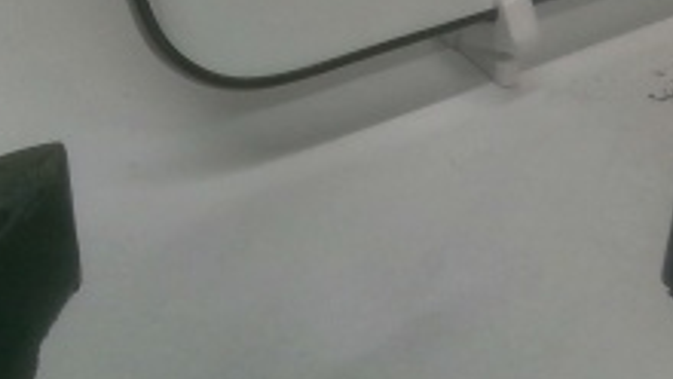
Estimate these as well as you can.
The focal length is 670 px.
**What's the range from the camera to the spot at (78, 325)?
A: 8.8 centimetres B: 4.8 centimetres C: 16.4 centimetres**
C

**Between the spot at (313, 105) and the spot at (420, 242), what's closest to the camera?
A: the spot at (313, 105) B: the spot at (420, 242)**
B

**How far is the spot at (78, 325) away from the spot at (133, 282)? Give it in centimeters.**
1.7 centimetres.

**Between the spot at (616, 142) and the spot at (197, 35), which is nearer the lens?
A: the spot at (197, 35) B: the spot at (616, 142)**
A

